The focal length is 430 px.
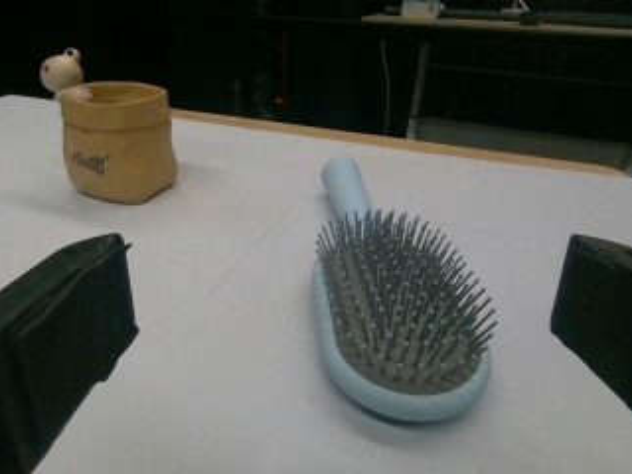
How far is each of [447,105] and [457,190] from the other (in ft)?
4.743

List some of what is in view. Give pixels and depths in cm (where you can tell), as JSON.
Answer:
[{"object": "light blue hairbrush", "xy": [395, 295]}, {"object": "tan sack-shaped cup", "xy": [119, 143], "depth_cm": 29.9}]

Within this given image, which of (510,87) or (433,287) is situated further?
(510,87)

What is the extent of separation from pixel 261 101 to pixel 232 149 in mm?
1654

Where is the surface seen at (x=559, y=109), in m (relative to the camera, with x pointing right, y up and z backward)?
(0.857, 0.448, -1.521)

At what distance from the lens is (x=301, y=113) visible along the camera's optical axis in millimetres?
1898

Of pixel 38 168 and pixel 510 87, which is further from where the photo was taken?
pixel 510 87

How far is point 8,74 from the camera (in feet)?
3.980

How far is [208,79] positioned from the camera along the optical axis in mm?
1650

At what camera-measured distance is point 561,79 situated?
1478 mm

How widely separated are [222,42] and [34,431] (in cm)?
181.2

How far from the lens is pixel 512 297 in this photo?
9.46 inches

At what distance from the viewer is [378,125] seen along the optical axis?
178.3 cm

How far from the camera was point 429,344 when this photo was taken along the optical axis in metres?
0.169

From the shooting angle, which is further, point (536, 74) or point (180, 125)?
point (536, 74)

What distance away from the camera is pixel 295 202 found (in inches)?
13.25

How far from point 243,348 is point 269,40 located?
6.593 feet

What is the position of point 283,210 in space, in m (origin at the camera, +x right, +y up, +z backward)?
(-0.025, 0.020, -0.325)
